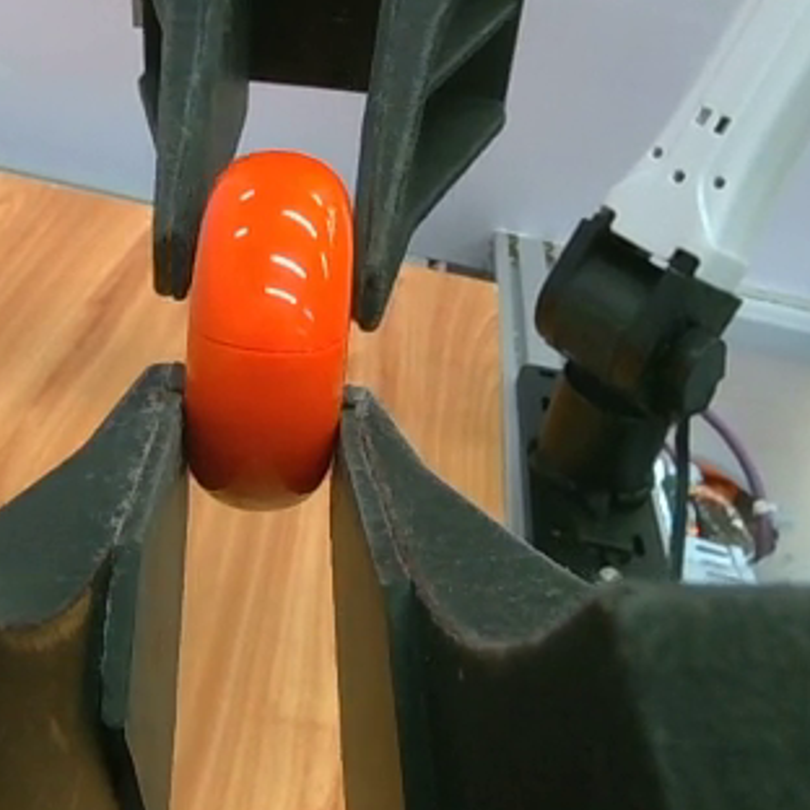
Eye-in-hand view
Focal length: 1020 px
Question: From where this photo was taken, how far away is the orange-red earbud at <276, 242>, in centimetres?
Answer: It's 12.5 cm away.

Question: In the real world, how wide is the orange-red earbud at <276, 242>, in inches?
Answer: Maybe 0.8 in.

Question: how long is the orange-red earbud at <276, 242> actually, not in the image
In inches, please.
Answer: around 1.8 in

